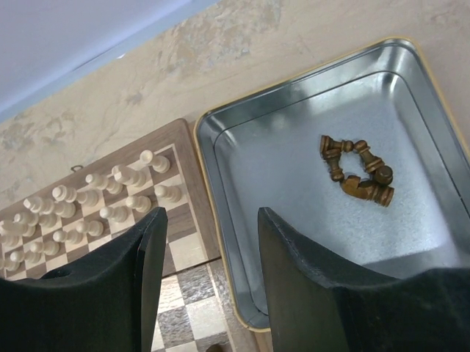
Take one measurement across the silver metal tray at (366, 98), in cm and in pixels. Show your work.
True span ~ 18.2 cm
Edges: (215, 212), (463, 149)
Span in pixels = sqrt((463 - 215)**2 + (212 - 149)**2) = 256 px
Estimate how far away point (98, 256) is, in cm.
8.9
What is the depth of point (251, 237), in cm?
29.4
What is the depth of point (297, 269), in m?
0.079
